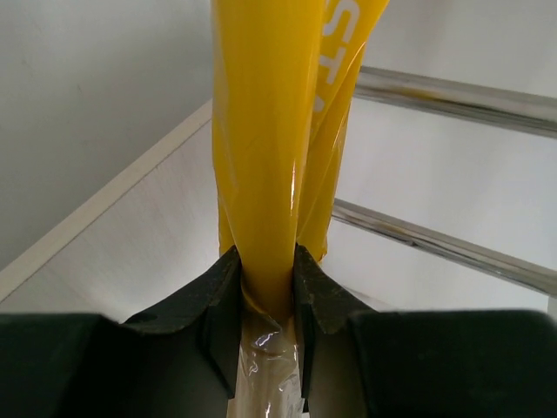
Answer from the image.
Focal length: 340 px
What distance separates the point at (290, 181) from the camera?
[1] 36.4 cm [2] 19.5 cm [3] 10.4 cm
[3]
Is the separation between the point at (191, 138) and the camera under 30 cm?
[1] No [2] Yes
[2]
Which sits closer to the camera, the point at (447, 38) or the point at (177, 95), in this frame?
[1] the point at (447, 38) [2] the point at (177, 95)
[2]
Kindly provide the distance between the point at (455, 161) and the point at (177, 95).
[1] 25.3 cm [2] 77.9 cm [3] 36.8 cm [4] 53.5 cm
[3]
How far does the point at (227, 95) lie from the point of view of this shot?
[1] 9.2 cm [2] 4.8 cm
[1]
